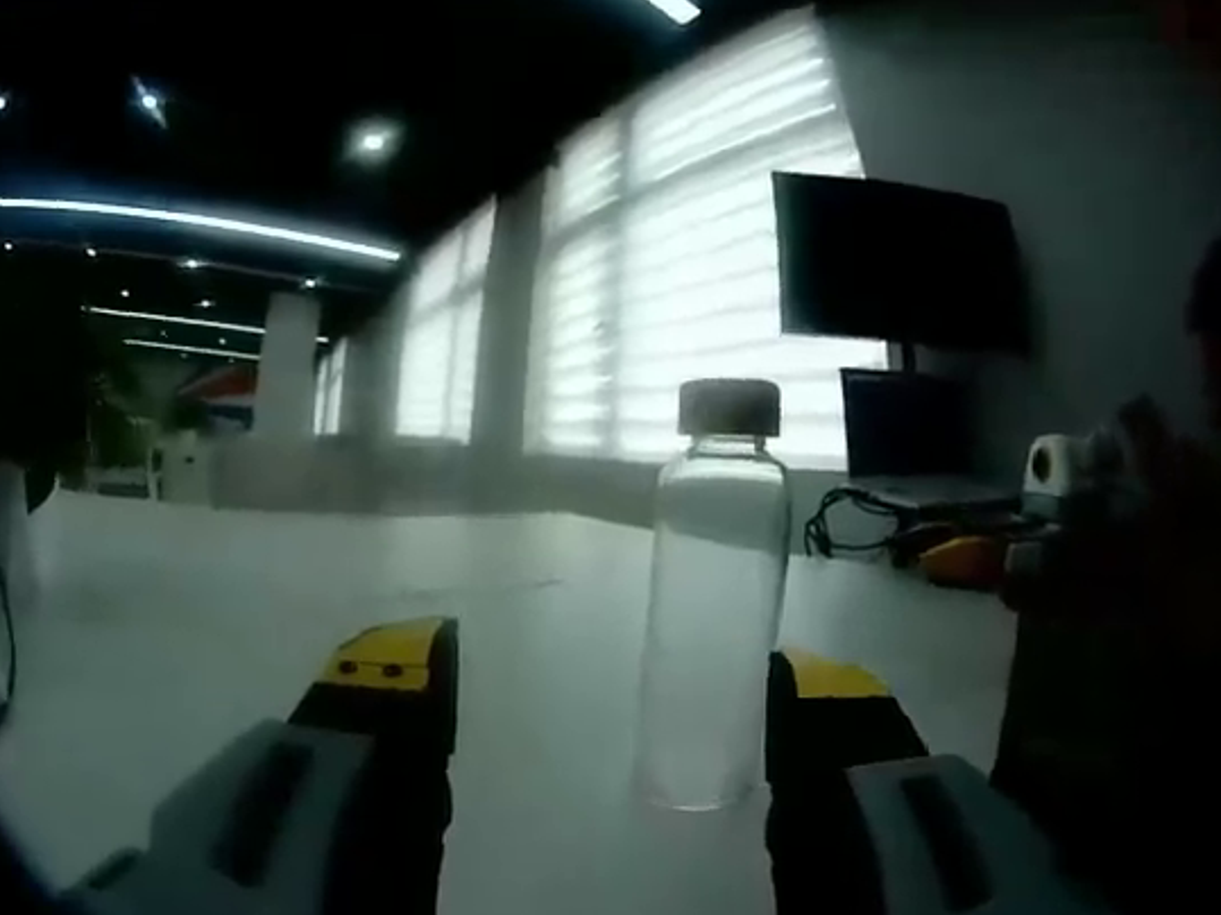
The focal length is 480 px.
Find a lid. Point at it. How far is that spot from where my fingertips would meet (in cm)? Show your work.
Where the fingertips would meet: pixel (607, 618), depth ~ 12.4 cm
Lid: pixel (719, 408), depth ~ 20.9 cm
Ahead = object depth - fingertip depth = 20.9 - 12.4 = 8.5 cm
Right of the fingertips ~ 4.8 cm
Down from the fingertips ~ -6.1 cm
Straight-line distance = sqrt(ahead**2 + right**2 + down**2) = sqrt(8.5**2 + 4.8**2 + (-6.1)**2) = 11.5 cm
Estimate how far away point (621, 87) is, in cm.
229.0
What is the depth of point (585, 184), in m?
2.39
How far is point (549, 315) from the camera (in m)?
2.44
